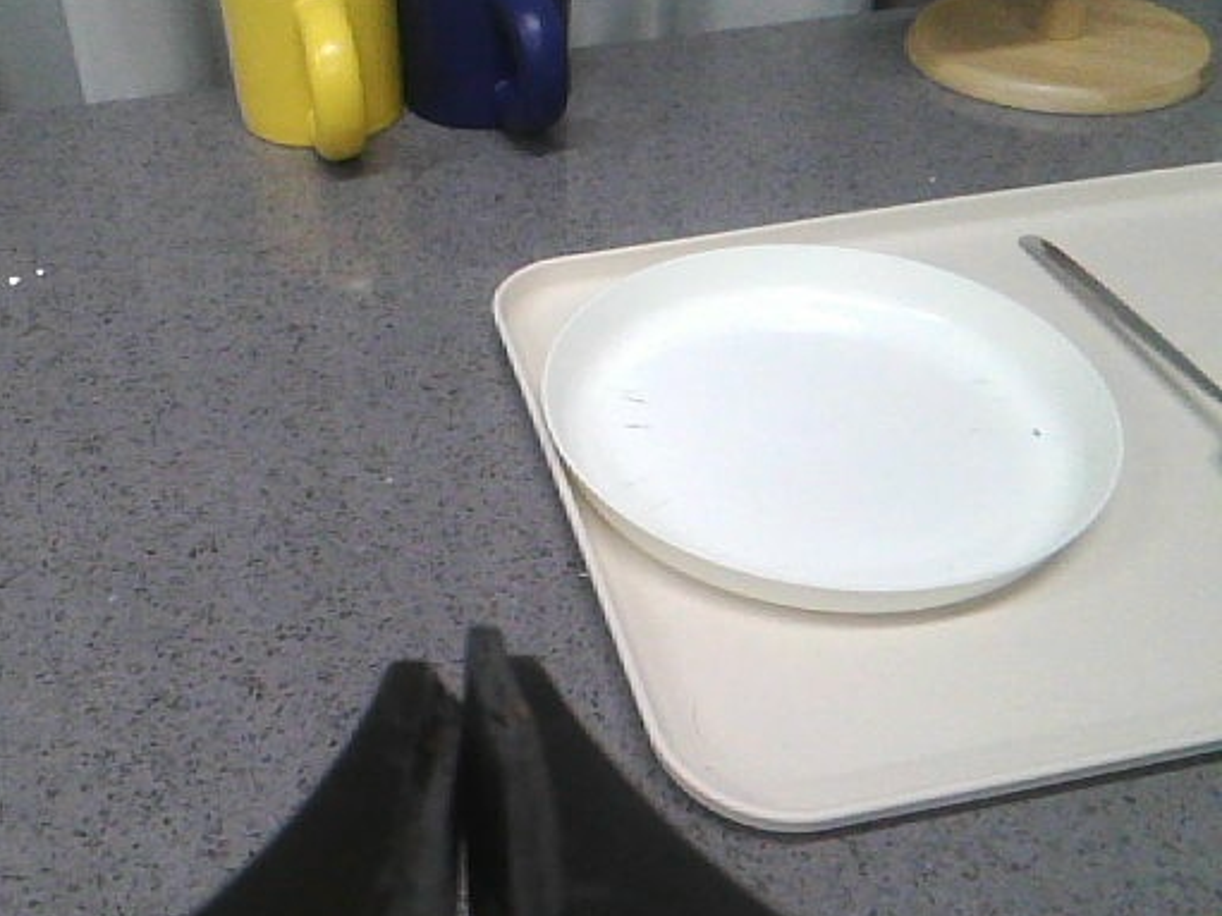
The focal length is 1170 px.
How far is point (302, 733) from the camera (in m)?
0.32
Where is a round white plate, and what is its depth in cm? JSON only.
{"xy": [831, 429], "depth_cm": 40.5}
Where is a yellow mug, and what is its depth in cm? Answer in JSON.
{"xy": [309, 22], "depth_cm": 53.6}
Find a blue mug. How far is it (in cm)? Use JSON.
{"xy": [481, 10], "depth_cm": 55.7}
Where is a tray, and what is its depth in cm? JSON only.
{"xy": [799, 721], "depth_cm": 31.8}
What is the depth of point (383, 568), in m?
0.37
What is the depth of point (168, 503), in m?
0.40
